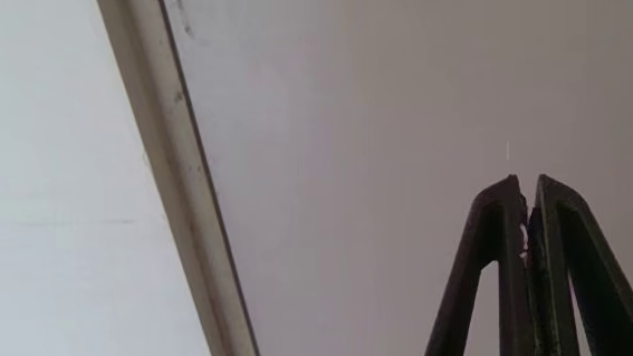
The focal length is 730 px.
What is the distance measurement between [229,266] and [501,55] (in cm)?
33.0

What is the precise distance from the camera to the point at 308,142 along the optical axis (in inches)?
24.99

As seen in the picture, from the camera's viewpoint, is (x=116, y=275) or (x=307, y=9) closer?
(x=307, y=9)

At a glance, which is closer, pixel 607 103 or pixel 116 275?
pixel 607 103

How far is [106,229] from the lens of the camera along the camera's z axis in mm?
684

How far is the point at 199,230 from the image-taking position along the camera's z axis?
0.701 m

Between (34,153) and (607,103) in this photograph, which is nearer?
(607,103)

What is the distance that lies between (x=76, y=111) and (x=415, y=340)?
0.379 metres

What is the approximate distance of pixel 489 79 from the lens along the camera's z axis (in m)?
0.575

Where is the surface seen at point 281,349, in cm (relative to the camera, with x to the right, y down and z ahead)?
(-3.3, 18.0, 76.8)

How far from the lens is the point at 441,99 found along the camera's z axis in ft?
1.942

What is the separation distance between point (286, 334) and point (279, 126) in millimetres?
239

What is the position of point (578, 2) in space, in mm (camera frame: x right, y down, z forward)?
(198, -134, 531)

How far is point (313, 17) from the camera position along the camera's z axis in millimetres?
577

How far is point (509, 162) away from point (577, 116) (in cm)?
7.0

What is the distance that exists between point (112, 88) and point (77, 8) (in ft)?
0.207

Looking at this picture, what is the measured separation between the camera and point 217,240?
70.6 cm

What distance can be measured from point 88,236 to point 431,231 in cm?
30.5

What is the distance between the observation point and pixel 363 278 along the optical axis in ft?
2.300

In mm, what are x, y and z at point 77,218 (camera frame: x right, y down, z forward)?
(-202, 37, 683)

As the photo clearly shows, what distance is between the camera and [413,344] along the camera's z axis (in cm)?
74.0
